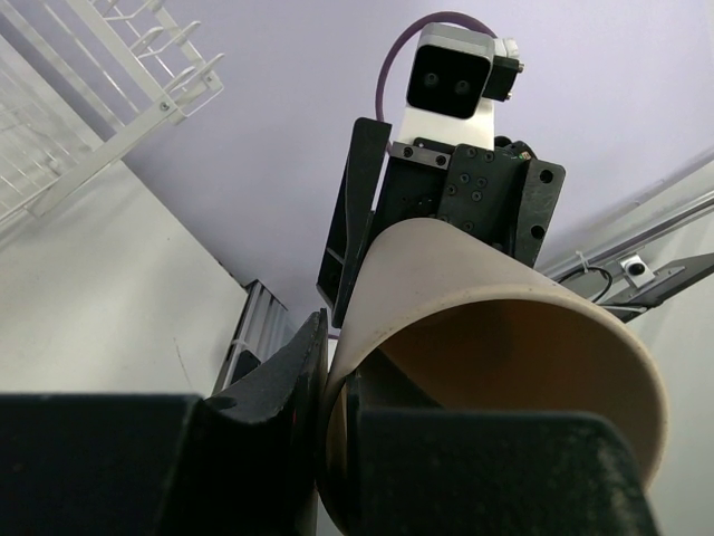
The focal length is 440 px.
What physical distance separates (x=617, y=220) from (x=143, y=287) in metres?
0.83

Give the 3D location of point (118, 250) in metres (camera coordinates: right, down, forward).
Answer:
(-0.311, -0.027, 0.571)

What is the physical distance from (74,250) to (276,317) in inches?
15.27

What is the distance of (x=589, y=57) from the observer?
67.0 cm

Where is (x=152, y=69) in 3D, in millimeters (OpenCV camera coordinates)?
(-302, -298, 642)

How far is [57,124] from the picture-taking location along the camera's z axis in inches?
22.99

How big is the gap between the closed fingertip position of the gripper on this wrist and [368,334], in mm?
55

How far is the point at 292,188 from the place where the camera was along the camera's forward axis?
74.8cm

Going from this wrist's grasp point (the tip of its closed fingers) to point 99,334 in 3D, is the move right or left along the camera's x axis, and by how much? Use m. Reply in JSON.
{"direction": "left", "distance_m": 0.278}

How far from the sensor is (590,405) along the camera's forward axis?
5.03 inches

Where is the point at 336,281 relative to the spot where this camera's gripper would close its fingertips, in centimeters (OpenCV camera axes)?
(-0.5, -1.1, 10.2)

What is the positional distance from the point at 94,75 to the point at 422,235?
693mm

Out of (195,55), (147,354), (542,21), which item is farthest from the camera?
(542,21)

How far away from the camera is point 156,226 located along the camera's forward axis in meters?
0.67

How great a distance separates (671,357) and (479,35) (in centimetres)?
110.4

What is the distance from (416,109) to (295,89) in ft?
1.50

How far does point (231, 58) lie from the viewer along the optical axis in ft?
2.10

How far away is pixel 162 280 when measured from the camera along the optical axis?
617 mm

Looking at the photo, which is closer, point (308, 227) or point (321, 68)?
point (321, 68)

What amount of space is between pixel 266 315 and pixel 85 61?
19.14 inches

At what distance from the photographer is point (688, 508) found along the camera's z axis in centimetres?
128.1

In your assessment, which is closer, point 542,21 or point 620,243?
point 542,21

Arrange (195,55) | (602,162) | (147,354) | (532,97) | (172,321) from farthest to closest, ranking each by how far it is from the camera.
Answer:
(602,162), (532,97), (172,321), (147,354), (195,55)

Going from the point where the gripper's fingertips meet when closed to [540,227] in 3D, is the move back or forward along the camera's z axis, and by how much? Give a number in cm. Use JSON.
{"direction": "forward", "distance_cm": 8.5}

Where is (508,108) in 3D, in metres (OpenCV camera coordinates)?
(0.246, -0.261, 0.701)

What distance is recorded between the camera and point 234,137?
701 millimetres

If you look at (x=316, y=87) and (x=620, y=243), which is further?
(x=620, y=243)
